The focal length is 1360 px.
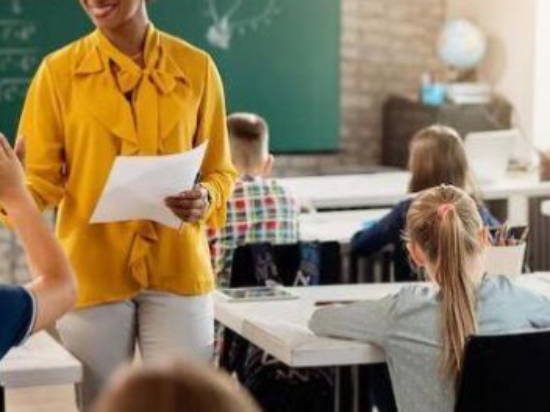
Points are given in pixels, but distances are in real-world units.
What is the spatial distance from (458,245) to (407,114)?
4.47 m

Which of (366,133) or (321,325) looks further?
(366,133)

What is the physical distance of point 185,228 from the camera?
2.77 meters

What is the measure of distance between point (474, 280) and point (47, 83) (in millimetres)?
974

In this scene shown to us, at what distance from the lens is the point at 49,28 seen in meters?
6.53

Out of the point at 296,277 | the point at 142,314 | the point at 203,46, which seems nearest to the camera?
the point at 142,314

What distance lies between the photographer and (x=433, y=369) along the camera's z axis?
9.15 feet

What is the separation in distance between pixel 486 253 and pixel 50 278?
1538 millimetres

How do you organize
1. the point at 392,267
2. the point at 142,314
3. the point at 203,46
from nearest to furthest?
the point at 142,314 < the point at 392,267 < the point at 203,46

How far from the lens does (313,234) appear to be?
16.3ft

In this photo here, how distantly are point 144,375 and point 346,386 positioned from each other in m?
2.28

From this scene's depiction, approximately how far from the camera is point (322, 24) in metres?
7.14

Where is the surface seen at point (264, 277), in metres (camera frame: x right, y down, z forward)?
(-0.03, 0.20, 3.84)

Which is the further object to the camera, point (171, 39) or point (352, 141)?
point (352, 141)

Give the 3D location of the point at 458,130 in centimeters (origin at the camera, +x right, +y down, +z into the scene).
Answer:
(95, -39, 710)

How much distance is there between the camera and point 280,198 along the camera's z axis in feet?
14.0

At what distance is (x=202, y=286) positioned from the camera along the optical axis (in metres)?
2.74

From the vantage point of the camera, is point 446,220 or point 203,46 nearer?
point 446,220

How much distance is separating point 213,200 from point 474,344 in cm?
60

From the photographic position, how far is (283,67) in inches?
279

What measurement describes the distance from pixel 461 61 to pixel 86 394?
4917 mm

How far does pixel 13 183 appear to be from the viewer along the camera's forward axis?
2.09 metres

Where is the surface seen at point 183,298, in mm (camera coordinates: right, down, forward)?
(-182, 185, 2711)
